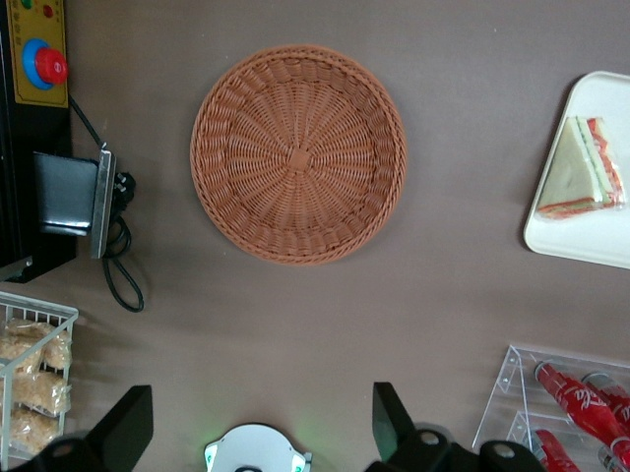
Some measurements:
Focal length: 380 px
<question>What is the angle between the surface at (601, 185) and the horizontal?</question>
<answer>about 40 deg</answer>
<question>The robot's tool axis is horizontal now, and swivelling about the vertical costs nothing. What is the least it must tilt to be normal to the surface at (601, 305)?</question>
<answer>about 90 deg</answer>
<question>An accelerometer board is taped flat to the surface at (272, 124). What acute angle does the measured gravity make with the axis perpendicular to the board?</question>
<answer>about 2 deg</answer>
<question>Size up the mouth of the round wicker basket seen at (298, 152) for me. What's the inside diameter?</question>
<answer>about 28 cm</answer>
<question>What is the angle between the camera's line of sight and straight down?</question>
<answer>about 15 deg</answer>
